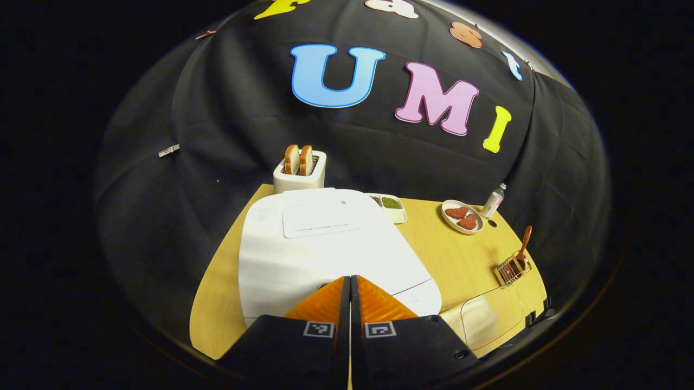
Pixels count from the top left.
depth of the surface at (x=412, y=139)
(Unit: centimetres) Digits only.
59.5
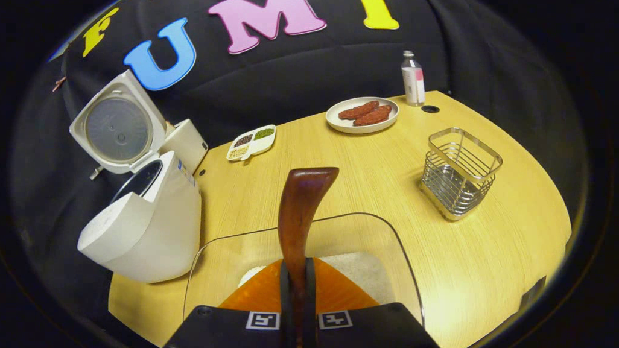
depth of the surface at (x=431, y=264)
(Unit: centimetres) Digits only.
17.7
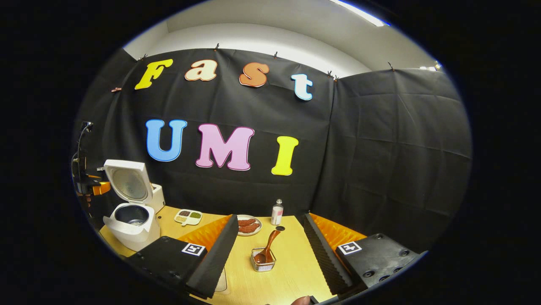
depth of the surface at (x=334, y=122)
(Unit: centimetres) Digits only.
102.9
